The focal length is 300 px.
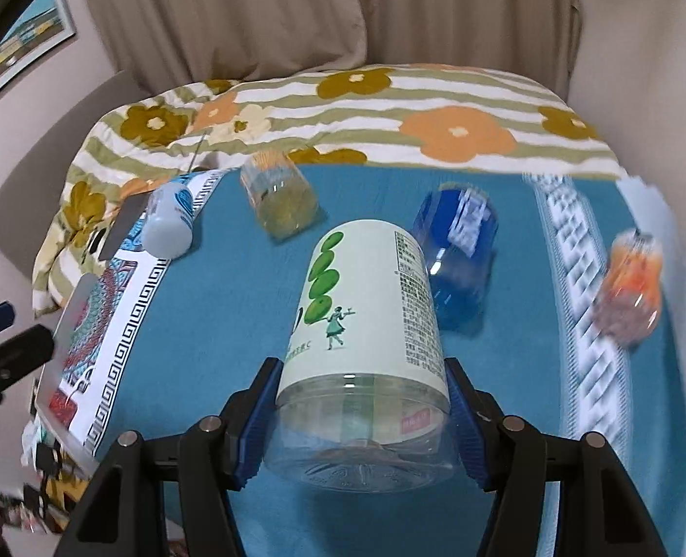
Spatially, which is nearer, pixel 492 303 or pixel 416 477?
pixel 416 477

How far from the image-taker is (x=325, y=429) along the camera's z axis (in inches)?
2.84

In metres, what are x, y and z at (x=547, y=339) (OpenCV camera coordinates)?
(0.155, 0.046, 0.186)

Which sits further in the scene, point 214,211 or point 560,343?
point 214,211

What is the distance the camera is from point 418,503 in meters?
0.146

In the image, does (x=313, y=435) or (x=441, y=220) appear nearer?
(x=313, y=435)

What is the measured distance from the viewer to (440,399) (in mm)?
82

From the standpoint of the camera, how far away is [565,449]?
57 millimetres

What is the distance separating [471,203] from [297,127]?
0.747m

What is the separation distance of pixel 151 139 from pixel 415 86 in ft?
3.193

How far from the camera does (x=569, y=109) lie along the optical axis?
2.194ft

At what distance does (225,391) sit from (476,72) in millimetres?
1206

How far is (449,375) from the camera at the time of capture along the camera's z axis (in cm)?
9.4

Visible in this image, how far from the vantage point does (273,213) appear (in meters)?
0.259

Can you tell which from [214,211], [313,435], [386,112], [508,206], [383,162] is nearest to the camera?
[313,435]

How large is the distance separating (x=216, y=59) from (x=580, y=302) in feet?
5.393

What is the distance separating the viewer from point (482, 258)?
176 millimetres

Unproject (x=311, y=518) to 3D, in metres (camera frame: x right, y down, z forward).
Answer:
(-0.023, 0.157, 0.150)

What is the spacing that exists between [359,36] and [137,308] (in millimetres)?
1143

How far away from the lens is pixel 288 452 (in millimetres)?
74

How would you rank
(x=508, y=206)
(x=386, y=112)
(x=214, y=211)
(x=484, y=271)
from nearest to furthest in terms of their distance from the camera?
(x=484, y=271) < (x=508, y=206) < (x=214, y=211) < (x=386, y=112)

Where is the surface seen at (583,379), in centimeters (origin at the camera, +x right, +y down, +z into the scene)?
(17.9, 7.5, 16.1)

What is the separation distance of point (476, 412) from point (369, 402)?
0.107ft
